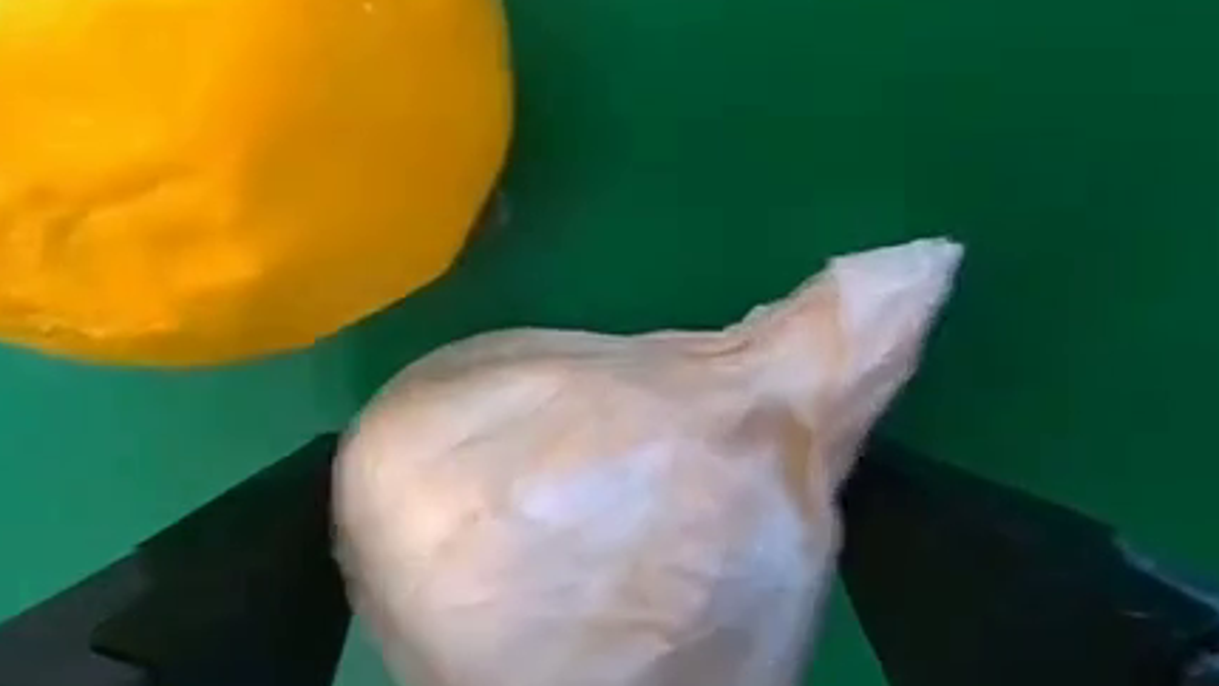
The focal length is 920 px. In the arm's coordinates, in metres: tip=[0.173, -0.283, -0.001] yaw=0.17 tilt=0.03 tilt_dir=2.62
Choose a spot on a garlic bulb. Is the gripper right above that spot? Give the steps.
Garlic bulb: pixel (588, 477)
Spot straight below the gripper: (588, 478)
Error right in the picture ≈ -0.002 m
Error up in the picture ≈ 0.019 m
Picture right, in the arm's axes = (cos(yaw), sin(yaw)) = (cos(0.17), sin(0.17)) = (0.986, 0.169)
Picture up, in the arm's axes = (-sin(yaw), cos(yaw)) = (-0.169, 0.986)
Move = error right × picture right + error up × picture up = -0.002 × (0.986, 0.169) + 0.019 × (-0.169, 0.986) = (-0.005, 0.018) m
Goal = tip + move = (0.173, -0.283) + (-0.005, 0.018) = (0.168, -0.265) m
Length of the move = √((-0.005)² + 0.018²) = 0.019 m
Lined up (within 0.02 m)? 0.019 < 0.02, so yes
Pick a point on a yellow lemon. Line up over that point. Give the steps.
Yellow lemon: pixel (77, 41)
Spot straight below the gripper: (588, 478)
Error right in the picture ≈ -0.034 m
Error up in the picture ≈ 0.051 m
Picture right, in the arm's axes = (cos(yaw), sin(yaw)) = (cos(0.17), sin(0.17)) = (0.986, 0.169)
Picture up, in the arm's axes = (-sin(yaw), cos(yaw)) = (-0.169, 0.986)
Move = error right × picture right + error up × picture up = -0.034 × (0.986, 0.169) + 0.051 × (-0.169, 0.986) = (-0.042, 0.045) m
Goal = tip + move = (0.173, -0.283) + (-0.042, 0.045) = (0.131, -0.238) m
Length of the move = √((-0.042)² + 0.045²) = 0.062 m
Lined up already (within 0.02 m)? 0.062 ≥ 0.02, so no
